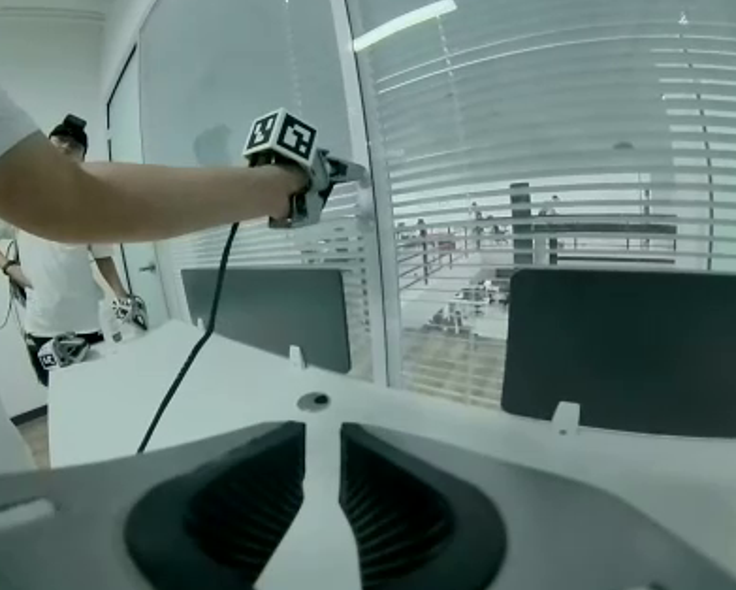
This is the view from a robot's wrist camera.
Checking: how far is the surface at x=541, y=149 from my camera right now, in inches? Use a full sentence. From the lens, the surface at x=541, y=149 is about 14.0 in away.
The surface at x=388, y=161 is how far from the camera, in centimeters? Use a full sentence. The surface at x=388, y=161 has a depth from the camera of 47.5 cm.
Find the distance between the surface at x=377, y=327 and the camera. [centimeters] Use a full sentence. The camera is separated from the surface at x=377, y=327 by 55.3 cm.
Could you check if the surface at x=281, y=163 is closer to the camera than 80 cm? yes
